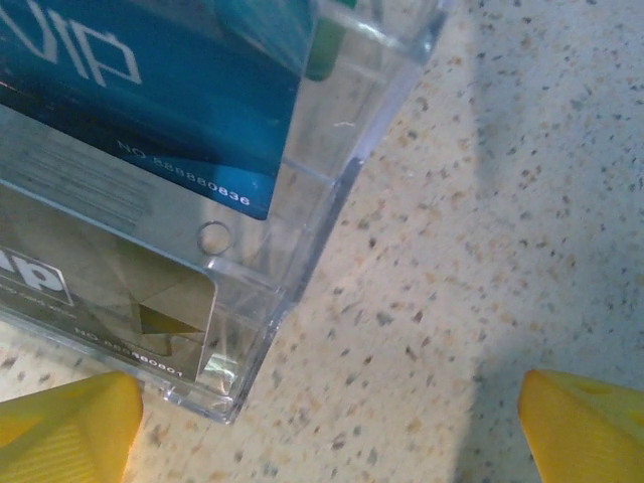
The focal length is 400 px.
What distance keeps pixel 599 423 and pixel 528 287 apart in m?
0.053

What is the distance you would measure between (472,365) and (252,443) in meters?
0.063

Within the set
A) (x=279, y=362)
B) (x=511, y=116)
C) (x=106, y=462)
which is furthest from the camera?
(x=511, y=116)

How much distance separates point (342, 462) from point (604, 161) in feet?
0.401

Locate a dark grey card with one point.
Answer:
(91, 291)

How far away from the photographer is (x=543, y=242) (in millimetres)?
119

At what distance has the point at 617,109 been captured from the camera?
0.130 meters

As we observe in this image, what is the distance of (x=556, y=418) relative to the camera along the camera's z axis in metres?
0.080

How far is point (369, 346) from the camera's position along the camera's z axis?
0.351 feet

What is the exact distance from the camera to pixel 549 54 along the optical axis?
0.129m

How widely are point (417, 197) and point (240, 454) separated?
0.275 ft

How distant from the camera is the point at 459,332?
11.1 cm

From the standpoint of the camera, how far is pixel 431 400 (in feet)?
0.353

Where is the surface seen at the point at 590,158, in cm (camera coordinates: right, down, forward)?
(8.6, -2.8, 12.5)

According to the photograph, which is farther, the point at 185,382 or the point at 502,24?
the point at 502,24

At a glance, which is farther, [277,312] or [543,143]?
[543,143]

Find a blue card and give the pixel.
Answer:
(151, 91)

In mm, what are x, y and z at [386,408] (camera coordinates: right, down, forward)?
(17, 44, 106)

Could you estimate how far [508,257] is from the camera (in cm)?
11.7
